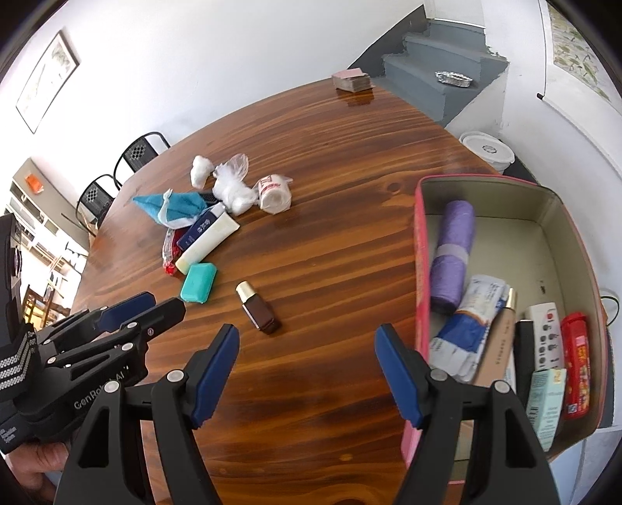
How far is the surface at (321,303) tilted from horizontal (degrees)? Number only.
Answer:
0
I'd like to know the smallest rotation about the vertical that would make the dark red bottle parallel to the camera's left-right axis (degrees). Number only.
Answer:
48
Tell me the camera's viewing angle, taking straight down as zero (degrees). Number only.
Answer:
38
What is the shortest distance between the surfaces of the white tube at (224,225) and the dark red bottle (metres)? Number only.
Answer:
0.092
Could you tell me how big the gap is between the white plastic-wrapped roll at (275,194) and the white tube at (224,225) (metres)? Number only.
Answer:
0.042
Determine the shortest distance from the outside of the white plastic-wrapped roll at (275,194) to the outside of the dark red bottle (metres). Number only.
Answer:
0.101
